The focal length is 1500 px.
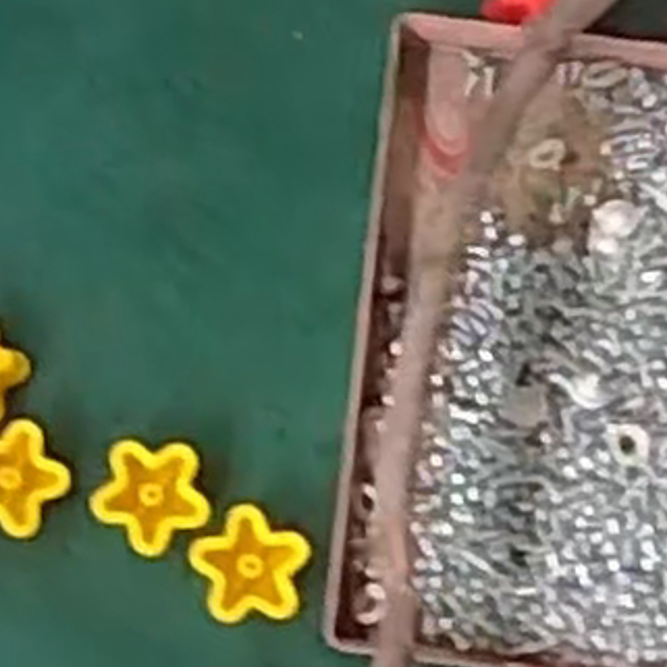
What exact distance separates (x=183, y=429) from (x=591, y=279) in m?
0.11

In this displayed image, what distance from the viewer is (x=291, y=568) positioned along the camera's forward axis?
0.36m

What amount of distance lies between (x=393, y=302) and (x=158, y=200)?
0.07 m

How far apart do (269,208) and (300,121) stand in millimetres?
25

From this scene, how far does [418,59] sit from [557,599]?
0.469ft

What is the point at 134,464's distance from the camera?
1.203 feet

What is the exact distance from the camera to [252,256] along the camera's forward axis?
394mm

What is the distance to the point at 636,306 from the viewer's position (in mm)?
385

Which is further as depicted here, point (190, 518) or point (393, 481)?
point (190, 518)

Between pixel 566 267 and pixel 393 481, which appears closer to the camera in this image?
pixel 393 481

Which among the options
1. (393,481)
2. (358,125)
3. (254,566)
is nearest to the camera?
(393,481)

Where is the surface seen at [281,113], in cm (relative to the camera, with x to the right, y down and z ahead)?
(-1.4, -5.9, 39.9)

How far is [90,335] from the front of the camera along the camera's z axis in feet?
1.26

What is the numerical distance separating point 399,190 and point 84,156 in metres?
0.08

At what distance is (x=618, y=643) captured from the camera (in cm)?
36.8

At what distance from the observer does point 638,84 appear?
15.64 inches

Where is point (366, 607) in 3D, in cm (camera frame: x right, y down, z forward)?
(0.8, 6.6, 37.2)

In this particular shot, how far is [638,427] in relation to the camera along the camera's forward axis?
0.37 metres

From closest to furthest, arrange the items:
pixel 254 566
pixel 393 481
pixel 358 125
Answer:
pixel 393 481 → pixel 254 566 → pixel 358 125

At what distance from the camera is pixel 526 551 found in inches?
14.58

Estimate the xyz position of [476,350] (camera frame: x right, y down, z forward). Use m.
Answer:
(0.036, 0.004, 0.384)

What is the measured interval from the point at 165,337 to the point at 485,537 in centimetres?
9.4

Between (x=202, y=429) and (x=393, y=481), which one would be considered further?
(x=202, y=429)
